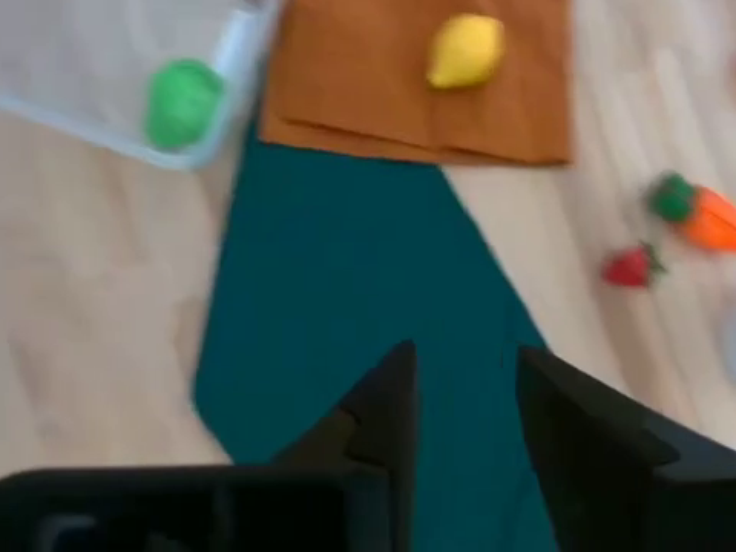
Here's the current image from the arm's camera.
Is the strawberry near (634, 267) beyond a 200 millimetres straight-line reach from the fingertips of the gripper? yes
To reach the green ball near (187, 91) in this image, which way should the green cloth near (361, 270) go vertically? up
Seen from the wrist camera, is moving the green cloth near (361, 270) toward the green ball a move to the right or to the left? left
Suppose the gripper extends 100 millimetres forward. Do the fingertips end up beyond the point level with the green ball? no
